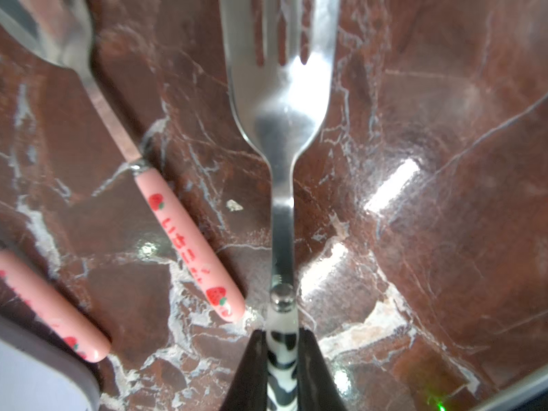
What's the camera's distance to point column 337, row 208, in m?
0.104 meters from the camera.
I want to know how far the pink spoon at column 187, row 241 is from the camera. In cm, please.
Approximately 10.8 centimeters.
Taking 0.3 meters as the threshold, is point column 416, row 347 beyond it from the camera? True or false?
false
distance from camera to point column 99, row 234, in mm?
Around 128 millimeters.
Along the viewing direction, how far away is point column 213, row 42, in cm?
The depth is 9.0 centimeters.
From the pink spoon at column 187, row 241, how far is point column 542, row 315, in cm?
About 17.2 centimeters.
